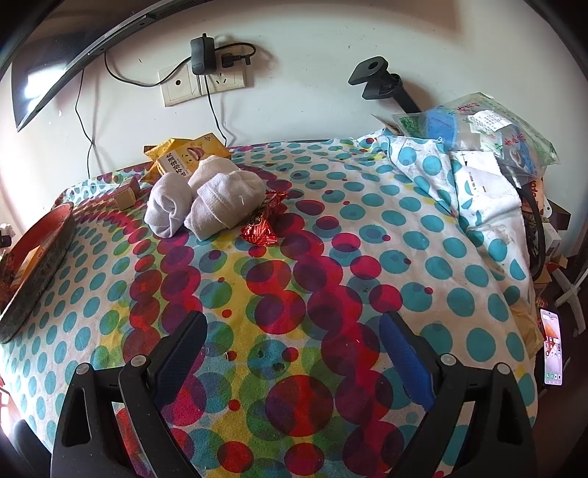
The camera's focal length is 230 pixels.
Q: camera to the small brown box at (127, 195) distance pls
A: The depth is 26.3 cm.
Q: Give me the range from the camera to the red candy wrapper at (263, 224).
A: 18.0 cm, roughly.
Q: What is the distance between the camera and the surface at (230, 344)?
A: It's roughly 12.4 cm from the lens.
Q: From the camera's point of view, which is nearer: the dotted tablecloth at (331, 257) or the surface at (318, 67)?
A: That would be the dotted tablecloth at (331, 257).
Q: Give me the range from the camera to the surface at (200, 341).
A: 9.5 cm or so.
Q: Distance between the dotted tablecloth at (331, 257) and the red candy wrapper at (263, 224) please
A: That's roughly 6.0 cm.
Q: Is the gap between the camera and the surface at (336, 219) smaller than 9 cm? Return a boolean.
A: False
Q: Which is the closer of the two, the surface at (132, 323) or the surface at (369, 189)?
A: The surface at (132, 323), by the look of it.
